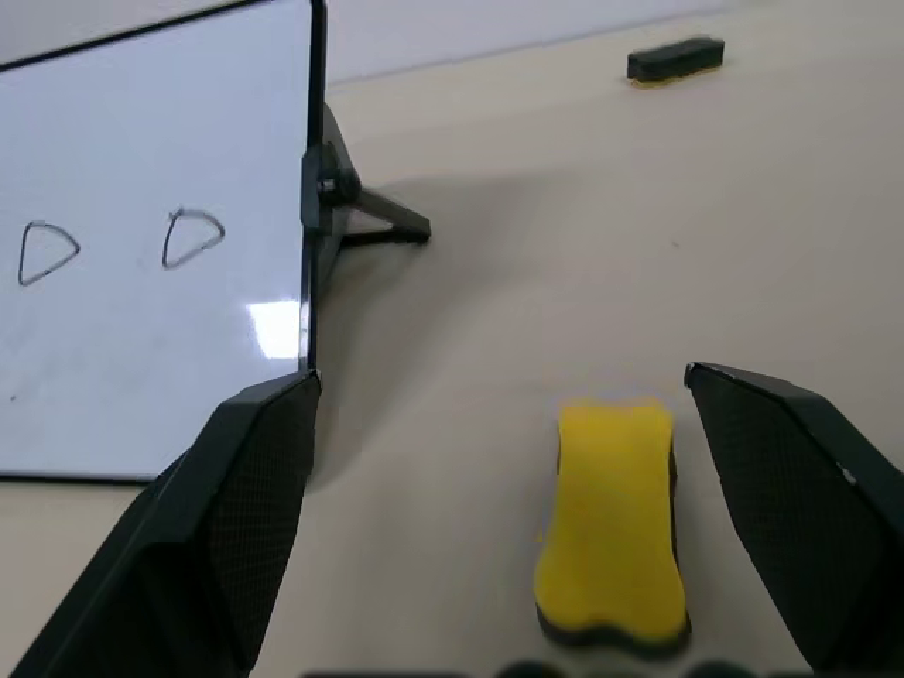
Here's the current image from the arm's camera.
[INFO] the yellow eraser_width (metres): 0.03
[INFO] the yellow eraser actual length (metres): 0.07
